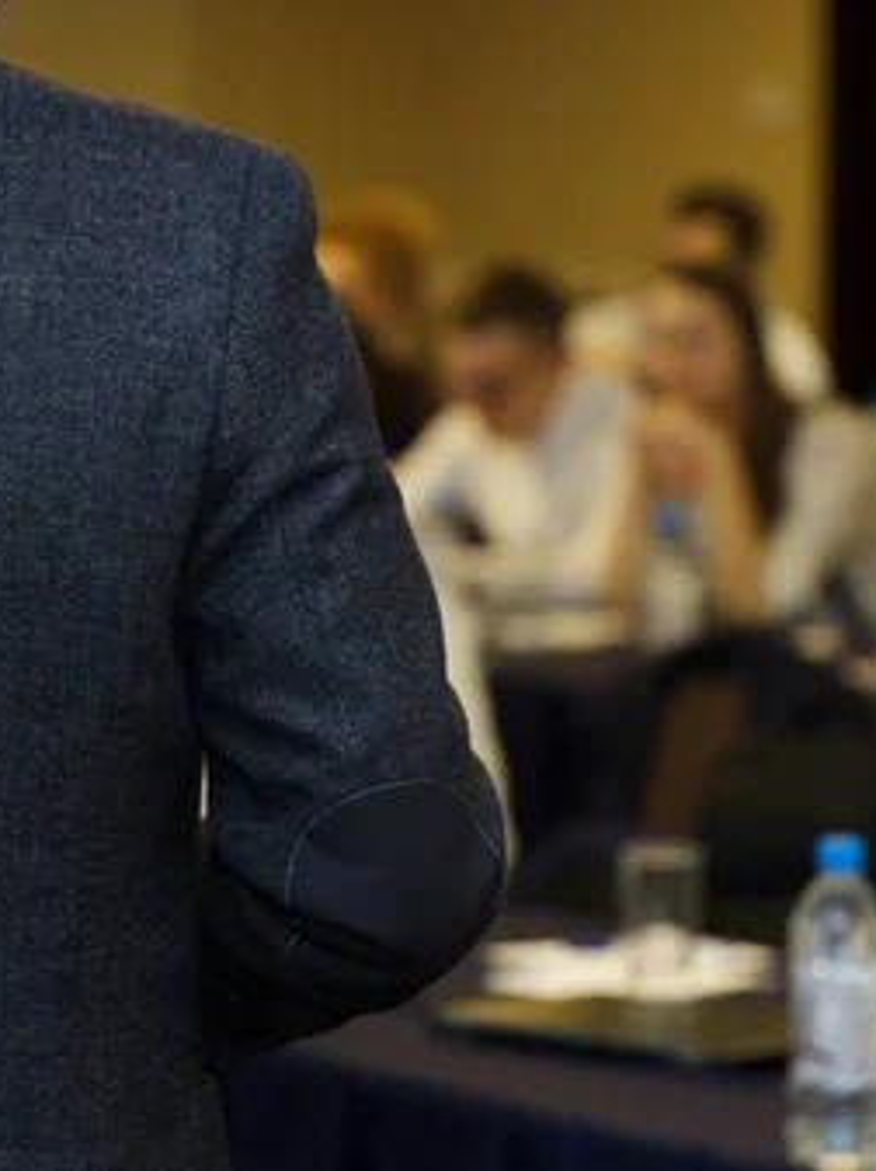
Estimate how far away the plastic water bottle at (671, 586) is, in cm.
712.9
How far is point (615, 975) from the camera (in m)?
3.416
